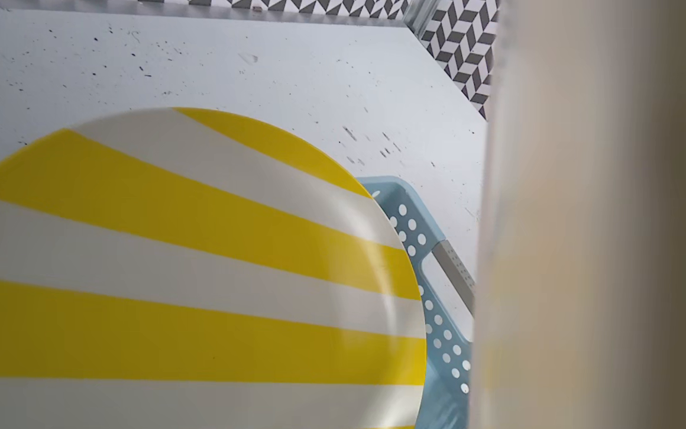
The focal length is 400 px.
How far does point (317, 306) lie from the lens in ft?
0.816

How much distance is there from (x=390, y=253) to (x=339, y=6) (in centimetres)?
46.7

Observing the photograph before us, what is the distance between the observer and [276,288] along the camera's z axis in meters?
0.243

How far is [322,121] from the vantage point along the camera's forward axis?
1.651 ft

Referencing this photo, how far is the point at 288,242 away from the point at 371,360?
8.6 cm

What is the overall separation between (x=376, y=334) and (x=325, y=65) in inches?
16.11

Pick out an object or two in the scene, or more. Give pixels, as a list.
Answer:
- yellow-striped plate (145, 339)

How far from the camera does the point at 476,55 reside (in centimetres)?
70.4

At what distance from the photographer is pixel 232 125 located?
0.248m

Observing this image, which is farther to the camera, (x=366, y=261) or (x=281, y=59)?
(x=281, y=59)

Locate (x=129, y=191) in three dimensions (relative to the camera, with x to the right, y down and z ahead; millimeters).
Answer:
(-94, -8, 220)

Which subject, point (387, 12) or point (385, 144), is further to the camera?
point (387, 12)

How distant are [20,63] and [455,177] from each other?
427 mm

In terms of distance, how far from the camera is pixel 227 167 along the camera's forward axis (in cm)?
24.5

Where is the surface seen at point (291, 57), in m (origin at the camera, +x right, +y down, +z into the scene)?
(-0.054, -0.178, 0.554)

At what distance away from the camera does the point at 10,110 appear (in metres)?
0.360

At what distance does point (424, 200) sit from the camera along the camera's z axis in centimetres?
49.5

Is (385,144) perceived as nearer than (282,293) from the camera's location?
No
